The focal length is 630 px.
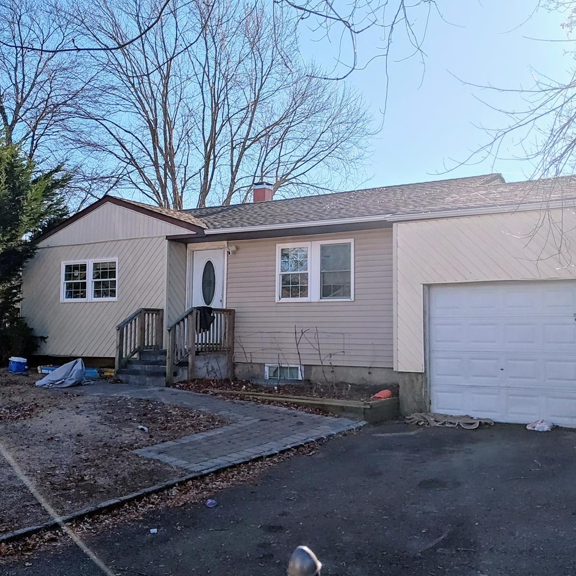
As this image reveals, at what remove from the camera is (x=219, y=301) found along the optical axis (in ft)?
46.5

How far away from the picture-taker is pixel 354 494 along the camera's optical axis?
6459mm

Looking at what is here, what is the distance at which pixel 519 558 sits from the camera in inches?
181

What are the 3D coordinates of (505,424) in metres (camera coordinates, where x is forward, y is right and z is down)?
(9.93, 3.49, 2.19)

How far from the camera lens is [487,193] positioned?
11007 mm

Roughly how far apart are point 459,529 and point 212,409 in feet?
19.2

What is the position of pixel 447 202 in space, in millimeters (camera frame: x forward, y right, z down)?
(11124, 2885, -1545)

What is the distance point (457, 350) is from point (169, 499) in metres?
5.89

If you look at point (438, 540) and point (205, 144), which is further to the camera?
point (205, 144)

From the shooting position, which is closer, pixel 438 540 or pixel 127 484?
pixel 438 540

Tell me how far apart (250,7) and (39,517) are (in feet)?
15.0

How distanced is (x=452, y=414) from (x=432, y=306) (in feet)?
6.09

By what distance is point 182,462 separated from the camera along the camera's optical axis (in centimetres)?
746

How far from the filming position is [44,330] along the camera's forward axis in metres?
16.3

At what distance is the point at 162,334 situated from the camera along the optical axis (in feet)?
46.6

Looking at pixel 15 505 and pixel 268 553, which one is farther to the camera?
pixel 15 505

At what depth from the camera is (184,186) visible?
1067 inches

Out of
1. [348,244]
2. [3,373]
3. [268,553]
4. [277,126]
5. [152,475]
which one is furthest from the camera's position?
[277,126]

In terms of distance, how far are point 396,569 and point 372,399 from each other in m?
6.37

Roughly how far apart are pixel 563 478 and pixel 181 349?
28.9 feet

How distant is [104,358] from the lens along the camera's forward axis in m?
15.2

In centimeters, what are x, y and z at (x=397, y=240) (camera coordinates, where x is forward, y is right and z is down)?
(1122, 198, -86)

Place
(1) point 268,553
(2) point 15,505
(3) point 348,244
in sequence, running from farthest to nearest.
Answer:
(3) point 348,244
(2) point 15,505
(1) point 268,553
